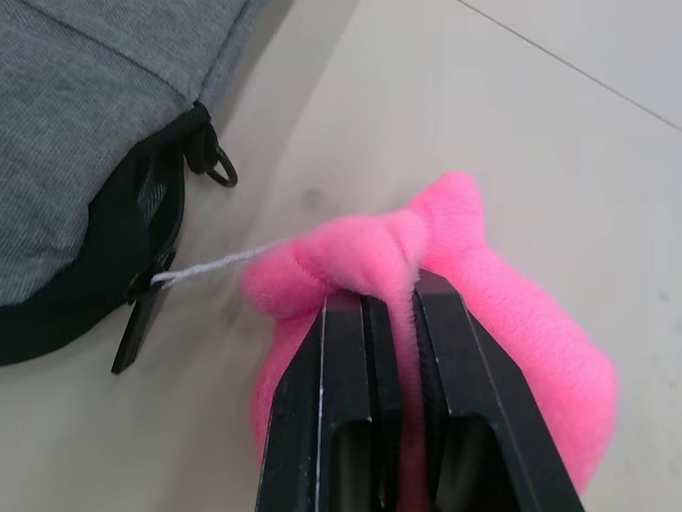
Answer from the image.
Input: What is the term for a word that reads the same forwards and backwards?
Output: A palindrome.
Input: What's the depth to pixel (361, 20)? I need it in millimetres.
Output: Around 194 mm
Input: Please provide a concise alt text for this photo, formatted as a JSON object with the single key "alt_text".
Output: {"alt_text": "A black gripper holding a pink plush item tied by a string to a grey and black fabric bag on a pale floor"}
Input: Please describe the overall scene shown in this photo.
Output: A black gripper is closed around a soft, bright pink plush item above a pale, smooth surface. A light-coloured string runs from the plush item to a black zip pull on a grey and black fabric bag at the left.
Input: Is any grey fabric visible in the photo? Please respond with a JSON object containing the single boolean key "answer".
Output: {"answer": true}
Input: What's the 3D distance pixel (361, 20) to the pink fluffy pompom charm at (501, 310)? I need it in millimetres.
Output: Around 159 mm
